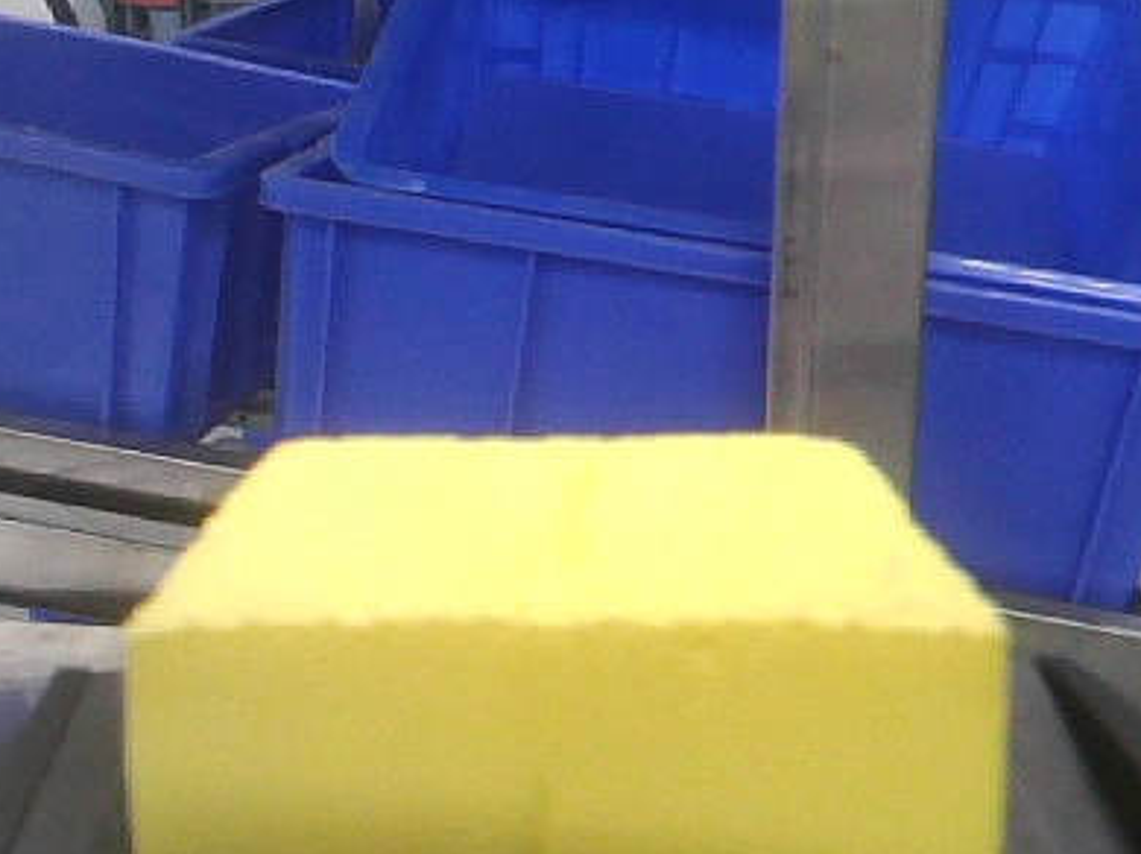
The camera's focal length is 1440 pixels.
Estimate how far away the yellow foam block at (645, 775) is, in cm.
7.9
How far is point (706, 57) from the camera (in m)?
0.928
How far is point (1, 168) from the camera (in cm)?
70.2
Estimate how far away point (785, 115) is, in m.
0.555
